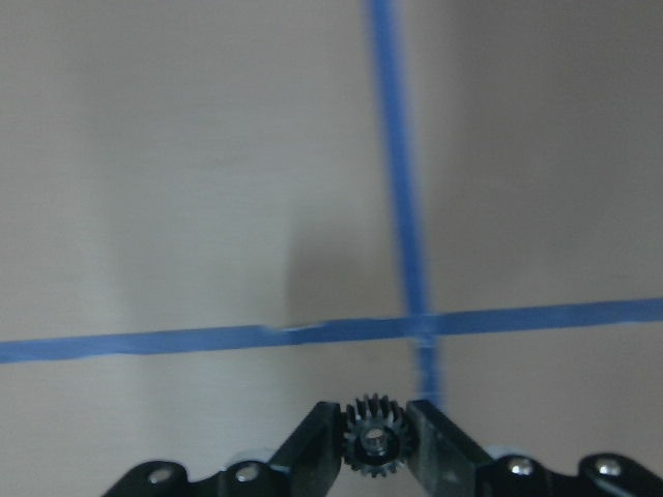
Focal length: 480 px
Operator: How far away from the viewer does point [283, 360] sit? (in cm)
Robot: 20.6
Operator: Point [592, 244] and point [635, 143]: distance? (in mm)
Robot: 41
